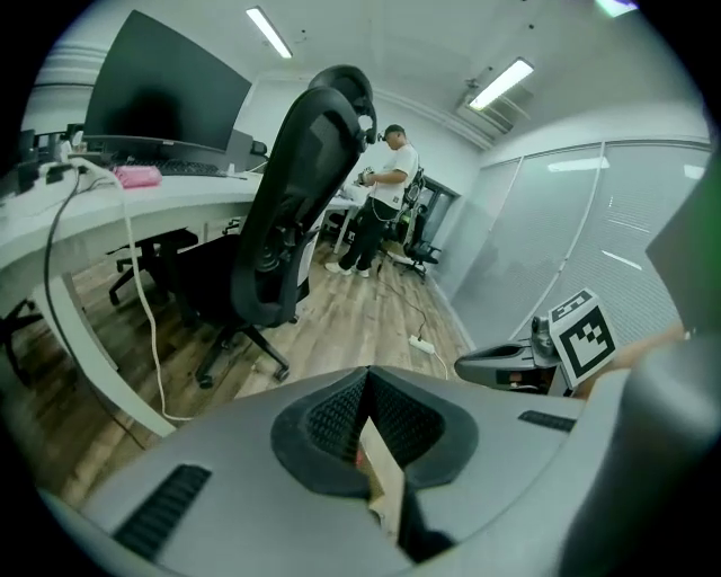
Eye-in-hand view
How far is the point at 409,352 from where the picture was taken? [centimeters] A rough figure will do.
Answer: Roughly 124 cm.
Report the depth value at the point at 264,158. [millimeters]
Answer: Roughly 1574 mm.
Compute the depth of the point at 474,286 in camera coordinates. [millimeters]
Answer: Roughly 1911 mm.
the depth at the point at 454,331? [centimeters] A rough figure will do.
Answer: Roughly 179 cm.
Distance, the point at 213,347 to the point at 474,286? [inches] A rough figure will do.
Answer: Roughly 97 in.
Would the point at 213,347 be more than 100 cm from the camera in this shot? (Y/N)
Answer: N.
